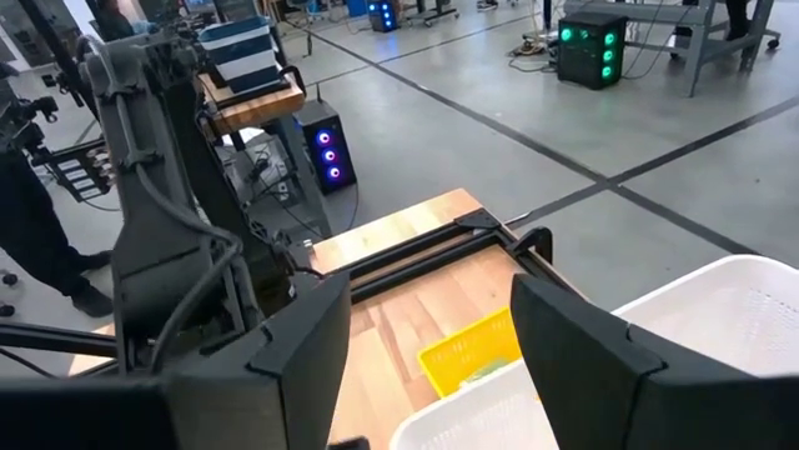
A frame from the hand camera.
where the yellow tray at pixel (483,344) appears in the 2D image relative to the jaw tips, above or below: below
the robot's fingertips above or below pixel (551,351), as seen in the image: above
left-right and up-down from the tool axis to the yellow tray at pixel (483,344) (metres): 0.092 right / 0.253 down
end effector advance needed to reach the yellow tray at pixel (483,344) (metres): 0.309
